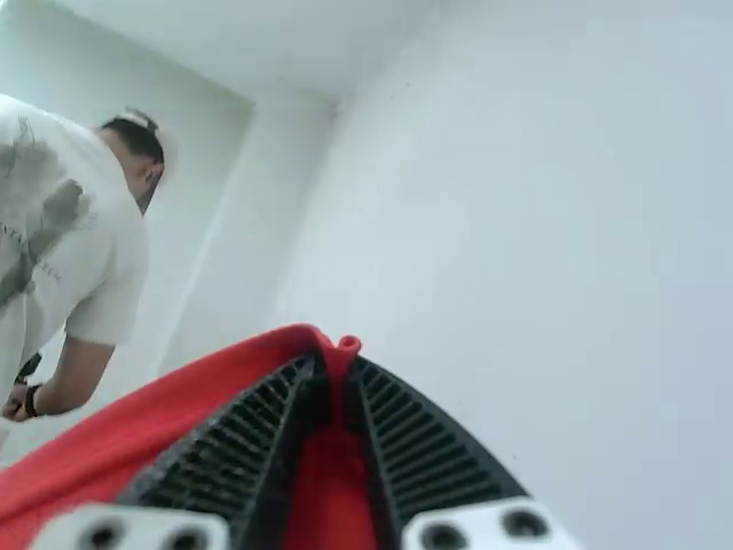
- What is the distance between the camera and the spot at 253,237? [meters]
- The camera is 1.267 m from the spot at 253,237.
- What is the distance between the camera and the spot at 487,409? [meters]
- The camera is 0.443 m from the spot at 487,409.
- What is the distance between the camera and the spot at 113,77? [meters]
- The camera is 1.310 m from the spot at 113,77.
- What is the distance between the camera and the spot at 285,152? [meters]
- The camera is 1.324 m from the spot at 285,152.
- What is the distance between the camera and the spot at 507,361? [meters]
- The camera is 0.442 m from the spot at 507,361.
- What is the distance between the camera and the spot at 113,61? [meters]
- The camera is 1.315 m from the spot at 113,61.
